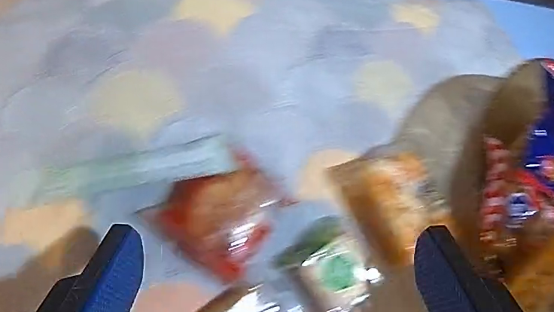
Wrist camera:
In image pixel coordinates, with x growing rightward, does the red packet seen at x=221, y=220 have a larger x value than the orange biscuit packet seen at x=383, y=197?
no

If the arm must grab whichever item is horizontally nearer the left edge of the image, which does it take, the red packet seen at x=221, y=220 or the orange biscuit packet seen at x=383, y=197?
the red packet

